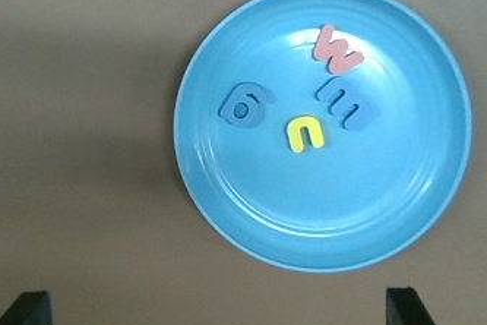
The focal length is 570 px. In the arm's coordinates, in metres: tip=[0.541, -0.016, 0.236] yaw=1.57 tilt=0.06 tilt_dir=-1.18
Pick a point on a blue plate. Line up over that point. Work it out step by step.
Blue plate: pixel (323, 116)
Where the gripper would land: (256, 129)
Offset right in the image ≈ 0.046 m
Offset up in the image ≈ 0.009 m
Image right, in the arm's axes = (cos(yaw), sin(yaw)) = (cos(1.57), sin(1.57)) = (0.001, 1.000)
Image up, in the arm's axes = (-sin(yaw), cos(yaw)) = (-1.000, 0.001)
Move = offset right × image right + offset up × image up = 0.046 × (0.001, 1.000) + 0.009 × (-1.000, 0.001) = (-0.009, 0.046) m
Goal = tip + move = (0.541, -0.016) + (-0.009, 0.046) = (0.532, 0.030) m
Length of the move = √((-0.009)² + 0.046²) = 0.047 m
Lined up before moving (within 0.02 m)? 0.047 ≥ 0.02, so no
